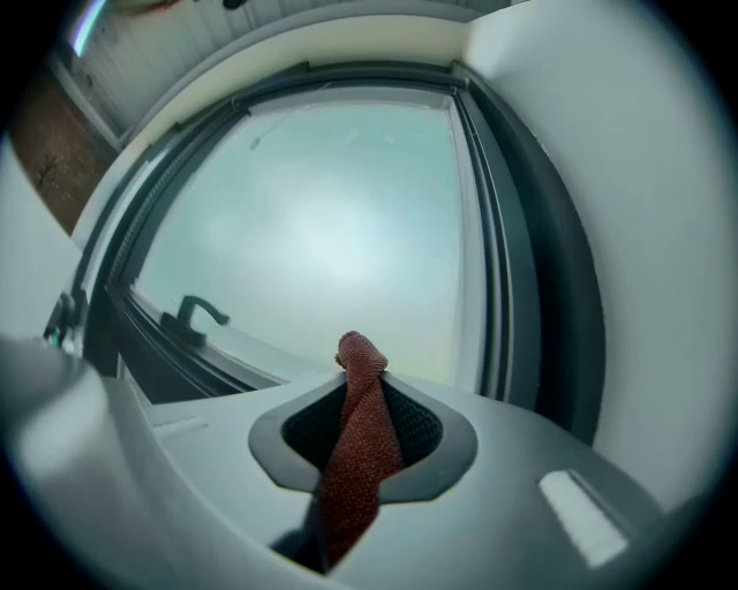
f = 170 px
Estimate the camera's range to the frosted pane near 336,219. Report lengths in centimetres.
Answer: Estimated at 25.5 centimetres.
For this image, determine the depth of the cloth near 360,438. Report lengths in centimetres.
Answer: The camera is 7.0 centimetres from the cloth near 360,438.
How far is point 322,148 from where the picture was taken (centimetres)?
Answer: The depth is 32.0 centimetres.
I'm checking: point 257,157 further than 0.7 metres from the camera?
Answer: no
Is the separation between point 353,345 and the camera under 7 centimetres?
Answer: no
